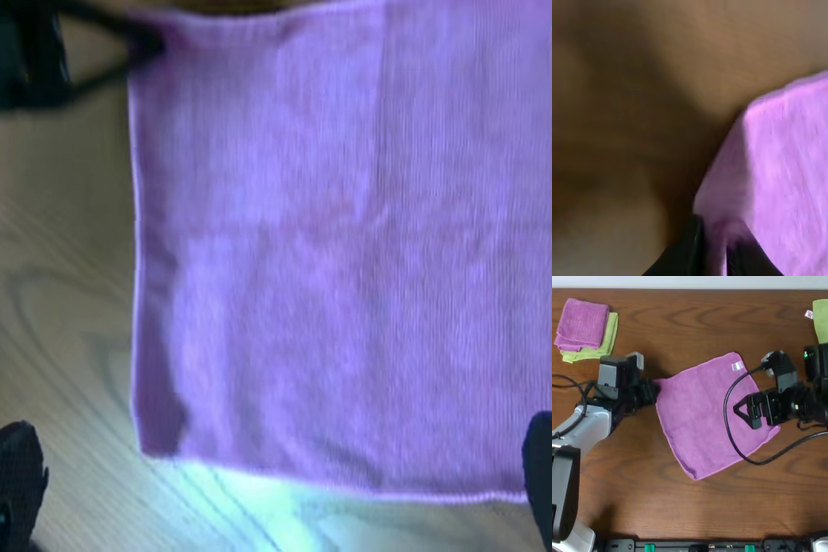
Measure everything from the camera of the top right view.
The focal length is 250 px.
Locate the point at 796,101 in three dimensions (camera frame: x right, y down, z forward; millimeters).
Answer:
(95, -33, 215)

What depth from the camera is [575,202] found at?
0.128 metres

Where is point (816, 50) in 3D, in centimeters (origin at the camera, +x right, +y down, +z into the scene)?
(13.0, -9.1, 24.6)

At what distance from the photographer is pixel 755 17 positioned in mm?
207

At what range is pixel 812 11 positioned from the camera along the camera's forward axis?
9.88 inches

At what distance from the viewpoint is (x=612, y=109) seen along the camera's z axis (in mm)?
142

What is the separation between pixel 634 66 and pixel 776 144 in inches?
4.82

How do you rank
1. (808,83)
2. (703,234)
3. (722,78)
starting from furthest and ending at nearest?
(808,83) > (722,78) > (703,234)

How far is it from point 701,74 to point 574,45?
0.255 feet

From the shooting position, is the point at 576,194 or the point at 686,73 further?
the point at 686,73

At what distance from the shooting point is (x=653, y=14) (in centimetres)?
16.1

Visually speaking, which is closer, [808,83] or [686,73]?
[686,73]

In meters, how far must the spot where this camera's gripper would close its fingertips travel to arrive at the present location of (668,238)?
0.063

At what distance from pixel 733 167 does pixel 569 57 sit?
0.393 feet

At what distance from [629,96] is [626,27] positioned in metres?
0.042

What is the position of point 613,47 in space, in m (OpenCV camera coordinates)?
(-0.043, -0.051, 0.146)

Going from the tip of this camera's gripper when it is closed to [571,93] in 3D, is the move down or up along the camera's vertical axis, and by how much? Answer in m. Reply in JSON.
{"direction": "up", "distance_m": 0.057}

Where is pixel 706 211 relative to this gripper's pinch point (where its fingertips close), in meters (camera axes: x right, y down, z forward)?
(0.003, 0.013, 0.066)

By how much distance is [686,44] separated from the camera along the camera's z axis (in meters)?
0.170

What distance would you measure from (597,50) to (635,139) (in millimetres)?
53

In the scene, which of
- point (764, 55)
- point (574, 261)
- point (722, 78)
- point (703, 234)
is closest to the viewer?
point (703, 234)

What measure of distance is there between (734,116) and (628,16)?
9.5cm

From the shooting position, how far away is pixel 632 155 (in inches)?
5.68

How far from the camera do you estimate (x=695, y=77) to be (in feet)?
0.560

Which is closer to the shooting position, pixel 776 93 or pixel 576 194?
pixel 576 194

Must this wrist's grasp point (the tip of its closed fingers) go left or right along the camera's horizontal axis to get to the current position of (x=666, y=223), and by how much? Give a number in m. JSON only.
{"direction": "left", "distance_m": 0.021}

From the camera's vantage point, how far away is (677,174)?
0.156 metres
